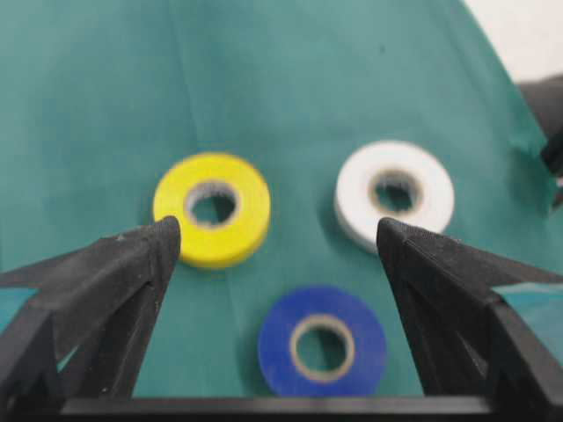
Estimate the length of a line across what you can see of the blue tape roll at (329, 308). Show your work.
True size ~ 7.4 cm
Opposite edges: (259, 341), (384, 341)
Size in pixels = 384 - 259 = 125 px
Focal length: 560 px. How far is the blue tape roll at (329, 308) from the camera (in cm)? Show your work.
Distance = focal length * true size / size in pixels = 560 * 7.4 / 125 = 33.2 cm
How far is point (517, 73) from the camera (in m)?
0.433
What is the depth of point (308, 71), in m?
0.431
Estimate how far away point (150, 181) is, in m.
0.389
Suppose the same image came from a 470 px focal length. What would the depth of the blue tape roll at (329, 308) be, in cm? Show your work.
Distance = focal length * true size / size in pixels = 470 * 7.4 / 125 = 27.8 cm
